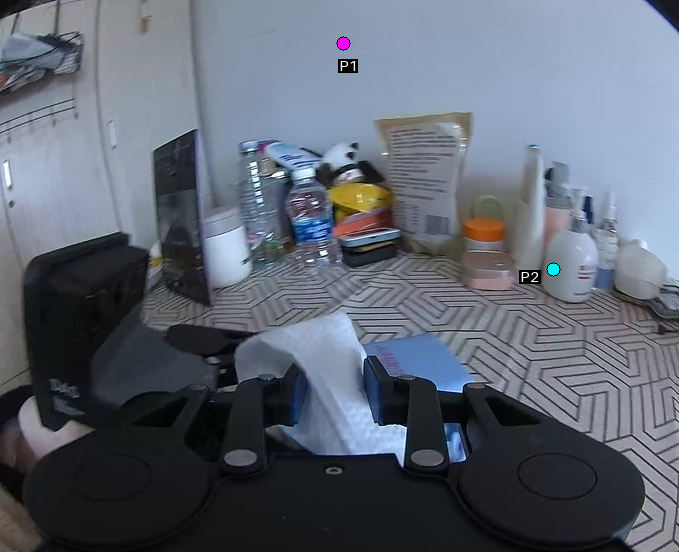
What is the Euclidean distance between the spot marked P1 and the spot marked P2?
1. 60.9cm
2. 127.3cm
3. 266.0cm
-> 1
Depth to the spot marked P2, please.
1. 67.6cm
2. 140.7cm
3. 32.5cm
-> 3
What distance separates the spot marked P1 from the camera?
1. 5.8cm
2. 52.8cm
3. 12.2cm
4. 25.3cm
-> 2
